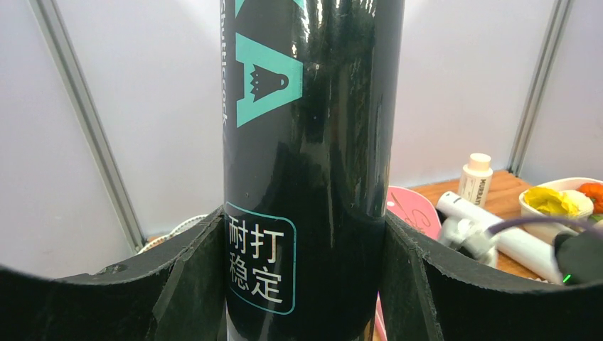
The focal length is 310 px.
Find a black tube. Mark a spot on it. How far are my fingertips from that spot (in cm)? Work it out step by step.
Where the fingertips would meet: at (304, 209), depth: about 14.9 cm
Black tube: at (311, 50), depth: about 8.3 cm
Ahead = object depth - fingertip depth = 8.3 - 14.9 = -6.6 cm
Right of the fingertips: about 0.2 cm
Down from the fingertips: about -5.1 cm
Total distance = sqrt(ahead^2 + right^2 + down^2) = sqrt((-6.6)^2 + 0.2^2 + (-5.1)^2) = 8.3 cm
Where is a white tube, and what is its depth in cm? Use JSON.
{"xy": [520, 245], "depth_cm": 63.6}
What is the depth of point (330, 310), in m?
0.099
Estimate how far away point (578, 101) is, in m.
0.822
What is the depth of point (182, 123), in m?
0.724
